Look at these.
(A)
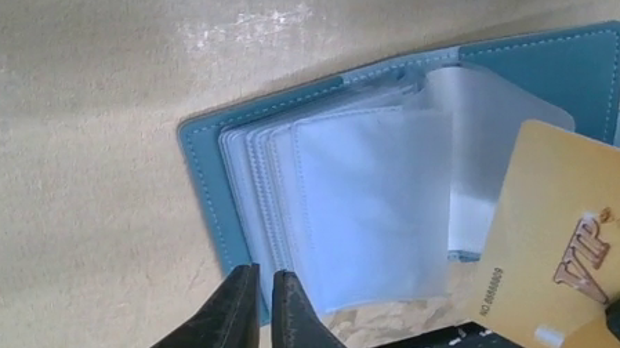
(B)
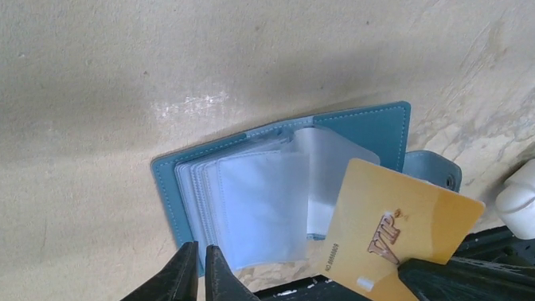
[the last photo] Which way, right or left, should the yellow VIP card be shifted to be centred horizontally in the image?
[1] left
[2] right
1
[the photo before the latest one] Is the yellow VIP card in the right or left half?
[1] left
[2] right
2
